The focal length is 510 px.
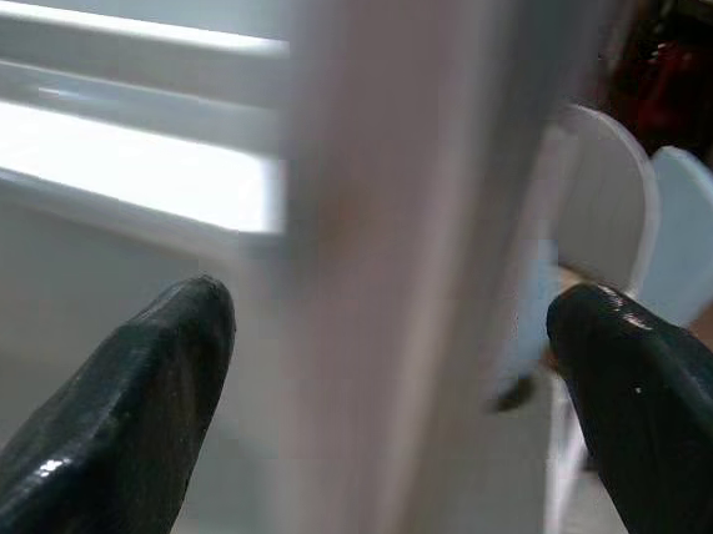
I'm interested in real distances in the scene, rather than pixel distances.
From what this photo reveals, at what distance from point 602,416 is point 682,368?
0.016 m

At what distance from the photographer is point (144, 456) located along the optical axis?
6.5 centimetres

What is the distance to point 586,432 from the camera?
0.286 feet

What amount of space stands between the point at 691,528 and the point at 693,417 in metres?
0.014

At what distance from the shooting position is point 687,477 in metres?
0.063

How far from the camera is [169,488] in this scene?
0.241 ft

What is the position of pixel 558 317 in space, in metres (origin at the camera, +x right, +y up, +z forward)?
(0.039, -0.010, 0.098)

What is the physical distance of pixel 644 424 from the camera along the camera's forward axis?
70mm

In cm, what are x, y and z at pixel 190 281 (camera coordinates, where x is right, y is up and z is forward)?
(-3.1, -0.3, 9.4)

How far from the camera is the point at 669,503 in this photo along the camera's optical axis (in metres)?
0.066

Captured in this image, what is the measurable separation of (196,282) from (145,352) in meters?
0.027

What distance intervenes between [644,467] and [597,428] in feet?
0.037

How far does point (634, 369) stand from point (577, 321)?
0.017 metres

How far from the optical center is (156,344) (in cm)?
7.1

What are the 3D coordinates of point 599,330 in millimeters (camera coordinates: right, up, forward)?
(40, -10, 83)

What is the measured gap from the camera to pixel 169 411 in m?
0.071

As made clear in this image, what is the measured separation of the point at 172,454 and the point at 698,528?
0.231 ft

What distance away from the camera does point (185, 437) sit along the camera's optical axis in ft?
0.263
